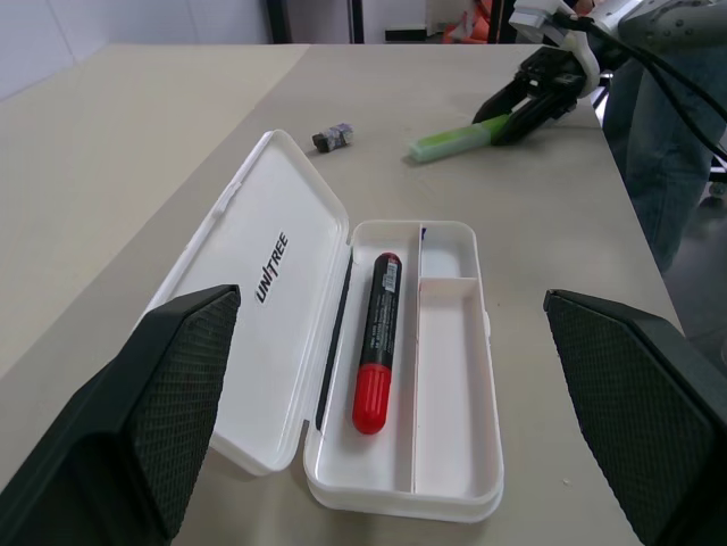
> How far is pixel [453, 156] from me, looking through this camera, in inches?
16.7 inches.
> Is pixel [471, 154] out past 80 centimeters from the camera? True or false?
False.
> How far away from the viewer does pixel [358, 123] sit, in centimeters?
49.1 centimeters.
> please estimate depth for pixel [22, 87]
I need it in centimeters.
62.9 centimeters.
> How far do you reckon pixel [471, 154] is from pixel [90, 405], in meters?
0.413 meters.
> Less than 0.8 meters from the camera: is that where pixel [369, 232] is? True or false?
True.
